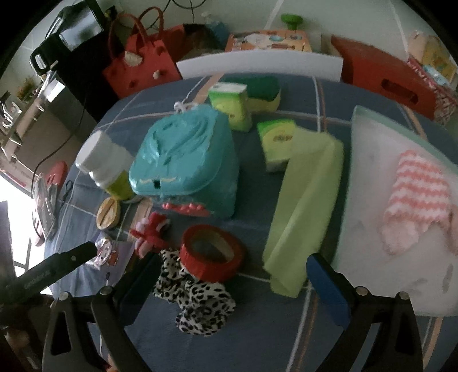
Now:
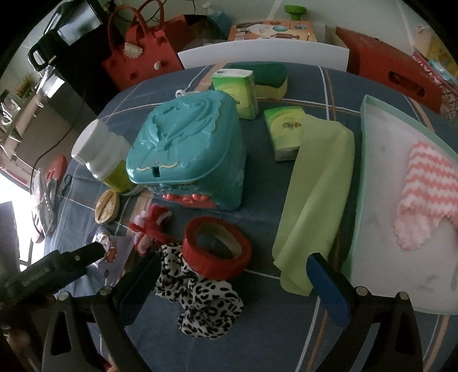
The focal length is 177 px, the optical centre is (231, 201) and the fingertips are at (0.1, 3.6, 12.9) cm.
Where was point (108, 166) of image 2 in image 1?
[111, 175]
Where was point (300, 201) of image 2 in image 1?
[288, 210]
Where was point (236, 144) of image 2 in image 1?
[229, 159]
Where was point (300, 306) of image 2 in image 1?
[289, 307]
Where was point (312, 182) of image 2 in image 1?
[300, 193]
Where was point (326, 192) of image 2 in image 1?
[312, 202]
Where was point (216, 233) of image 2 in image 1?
[211, 240]
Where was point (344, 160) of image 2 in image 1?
[331, 172]
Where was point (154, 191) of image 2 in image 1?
[154, 200]
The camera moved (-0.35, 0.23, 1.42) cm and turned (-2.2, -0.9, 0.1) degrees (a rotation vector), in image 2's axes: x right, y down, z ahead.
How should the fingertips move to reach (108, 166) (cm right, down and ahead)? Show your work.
Match in image 1: (111, 175)
Lens distortion: too large to triangulate
Depth by eye ≈ 15.1 cm
Right of the camera ≈ -13.1 cm
Down from the camera ≈ -3.8 cm
Offset = (right, down, depth) − fingertips = (-13.1, -3.8, 15.1) − (0.1, 3.6, 12.9) = (-13.2, -7.4, 2.2) cm
Would closing now pinch that exact spot? no
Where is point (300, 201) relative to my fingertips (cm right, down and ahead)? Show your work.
Match in image 1: (288, 210)
Lens distortion: small
Corrected for the turn = (288, 210) rotated by (2.2, 0.9, -0.1) degrees = (291, 203)
Shift in x = 291 − 300 = -9 px, too small to triangulate
Depth by eye ≈ 14.1 cm
Right of the camera ≈ 5.8 cm
Down from the camera ≈ 0.0 cm
Offset = (right, down, depth) − fingertips = (5.8, 0.0, 14.1) − (0.1, 3.6, 12.9) = (5.7, -3.6, 1.2) cm
Would closing now pinch that exact spot? no
